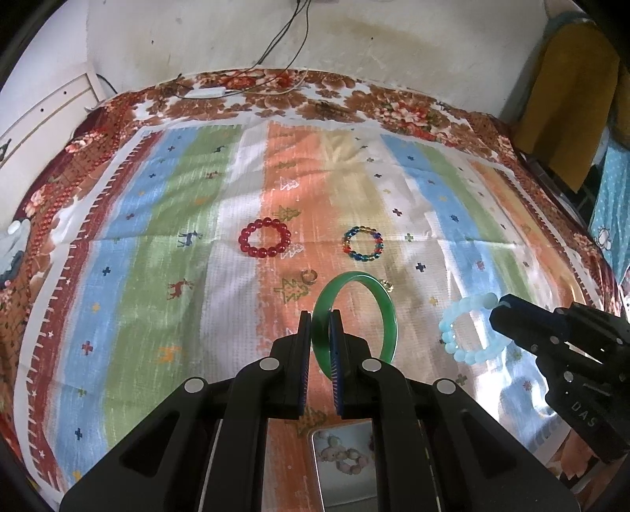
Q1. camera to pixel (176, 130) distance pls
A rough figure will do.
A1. 49 centimetres

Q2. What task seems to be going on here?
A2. The gripper seems to be picking up or moving a green bangle.

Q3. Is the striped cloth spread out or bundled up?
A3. Spread out

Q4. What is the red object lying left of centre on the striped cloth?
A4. A red beaded bracelet

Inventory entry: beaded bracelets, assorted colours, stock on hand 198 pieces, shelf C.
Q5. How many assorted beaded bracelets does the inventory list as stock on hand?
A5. The inventory lists 198 pieces on hand.

